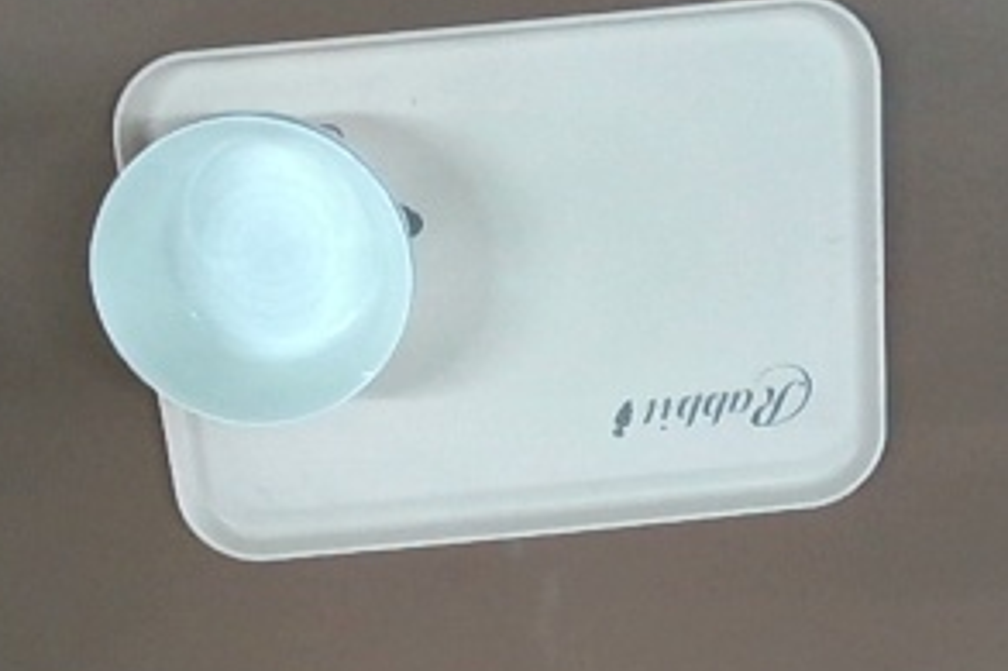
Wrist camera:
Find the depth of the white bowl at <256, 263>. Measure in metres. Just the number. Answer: 0.537
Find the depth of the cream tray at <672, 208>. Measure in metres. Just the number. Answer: 0.553
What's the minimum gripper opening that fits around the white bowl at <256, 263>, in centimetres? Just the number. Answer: 12.1
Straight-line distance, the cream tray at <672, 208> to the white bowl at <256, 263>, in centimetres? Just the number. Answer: 17.1
